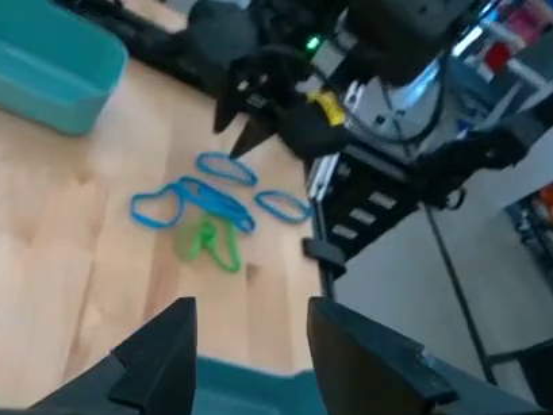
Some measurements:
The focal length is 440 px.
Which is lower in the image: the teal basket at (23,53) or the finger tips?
the finger tips
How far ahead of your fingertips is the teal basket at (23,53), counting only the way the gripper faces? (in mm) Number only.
373
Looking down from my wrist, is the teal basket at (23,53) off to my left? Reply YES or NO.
YES
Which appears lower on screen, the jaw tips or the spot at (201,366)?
the spot at (201,366)
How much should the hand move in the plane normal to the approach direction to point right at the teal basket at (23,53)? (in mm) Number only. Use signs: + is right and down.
[-198, -89]
